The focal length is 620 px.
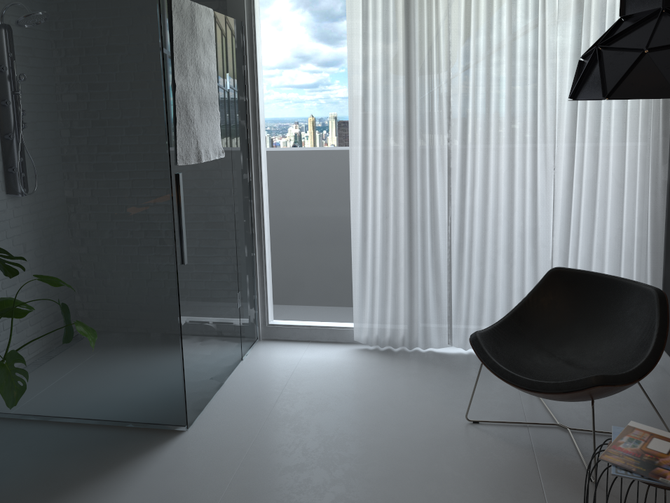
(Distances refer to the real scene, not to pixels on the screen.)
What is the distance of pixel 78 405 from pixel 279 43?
239 centimetres

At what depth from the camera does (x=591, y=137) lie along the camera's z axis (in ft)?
11.7

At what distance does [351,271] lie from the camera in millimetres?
4126

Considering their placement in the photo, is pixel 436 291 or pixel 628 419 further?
pixel 436 291

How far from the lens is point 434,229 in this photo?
12.5ft

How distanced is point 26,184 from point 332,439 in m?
1.92

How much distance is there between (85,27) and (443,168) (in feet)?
6.95

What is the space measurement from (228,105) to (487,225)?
1.71 meters

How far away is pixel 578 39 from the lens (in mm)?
3376

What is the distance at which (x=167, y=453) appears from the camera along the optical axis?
2957 mm

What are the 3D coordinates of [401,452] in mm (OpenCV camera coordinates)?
(302, 909, 2913)

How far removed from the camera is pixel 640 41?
5.23 feet

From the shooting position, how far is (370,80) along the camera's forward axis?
3720 mm

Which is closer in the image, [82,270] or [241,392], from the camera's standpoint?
[82,270]

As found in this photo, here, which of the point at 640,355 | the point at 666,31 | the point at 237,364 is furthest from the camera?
the point at 237,364

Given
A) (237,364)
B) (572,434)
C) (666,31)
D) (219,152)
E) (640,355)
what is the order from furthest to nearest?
(237,364), (219,152), (572,434), (640,355), (666,31)

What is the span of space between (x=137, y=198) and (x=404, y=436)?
170 centimetres

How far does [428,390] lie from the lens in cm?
350

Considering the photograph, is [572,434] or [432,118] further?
[432,118]

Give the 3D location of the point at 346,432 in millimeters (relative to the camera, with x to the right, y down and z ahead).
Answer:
(56, 872, 3092)

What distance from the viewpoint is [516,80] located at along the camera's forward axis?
11.6ft

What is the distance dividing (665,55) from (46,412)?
320cm

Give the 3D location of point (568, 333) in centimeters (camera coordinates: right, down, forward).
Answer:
(119, 41, 319)
